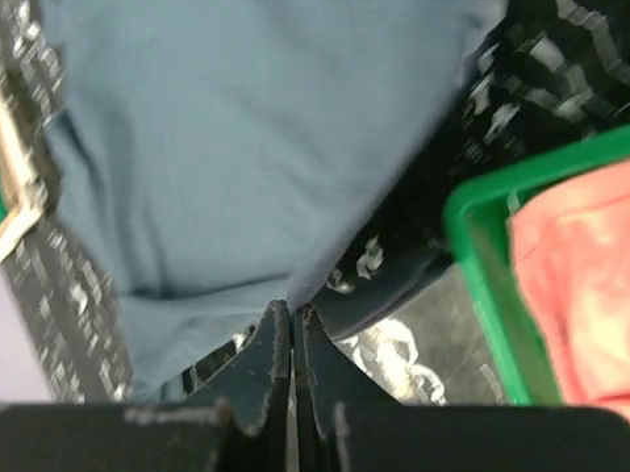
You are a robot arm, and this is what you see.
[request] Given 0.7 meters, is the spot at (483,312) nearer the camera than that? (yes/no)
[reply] yes
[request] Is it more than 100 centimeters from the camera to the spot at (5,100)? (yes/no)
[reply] no
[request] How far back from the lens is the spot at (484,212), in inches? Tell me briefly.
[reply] The range from the camera to the spot at (484,212) is 10.6 inches.
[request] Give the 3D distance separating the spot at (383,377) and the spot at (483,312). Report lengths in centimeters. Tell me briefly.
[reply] The 3D distance between the spot at (383,377) and the spot at (483,312) comes to 15.4 centimeters.
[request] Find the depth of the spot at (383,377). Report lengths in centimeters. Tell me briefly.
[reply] Seen from the camera, the spot at (383,377) lies at a depth of 40.0 centimeters.
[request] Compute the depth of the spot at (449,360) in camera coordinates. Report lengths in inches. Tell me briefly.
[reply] The camera is separated from the spot at (449,360) by 14.2 inches.
